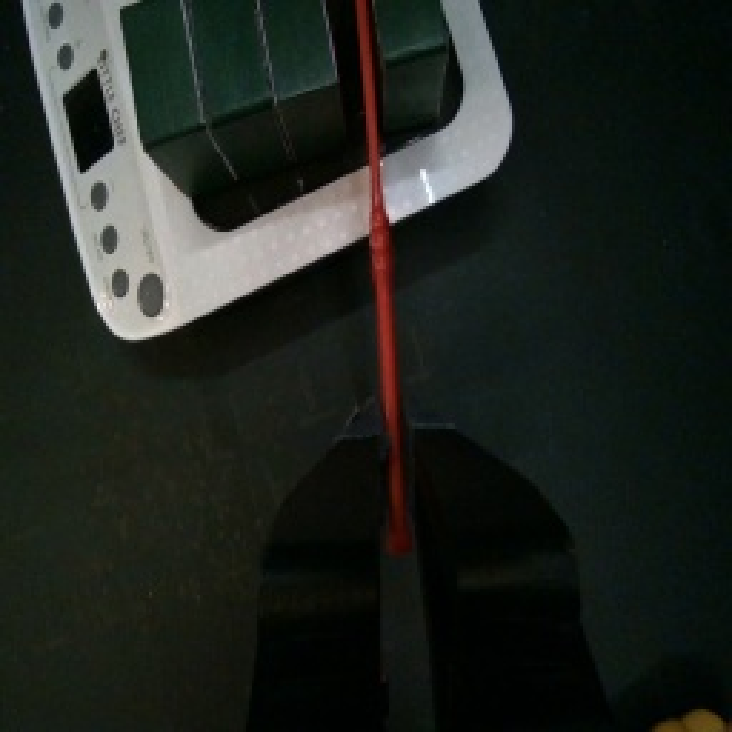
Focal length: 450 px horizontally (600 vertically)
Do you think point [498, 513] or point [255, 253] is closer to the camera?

Point [498, 513]

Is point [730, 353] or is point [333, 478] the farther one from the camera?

Point [730, 353]

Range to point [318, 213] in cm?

17.8 centimeters

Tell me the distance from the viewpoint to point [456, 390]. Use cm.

19.7 centimeters

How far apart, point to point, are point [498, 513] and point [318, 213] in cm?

12.5 centimeters

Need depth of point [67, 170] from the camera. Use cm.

19.1 centimeters

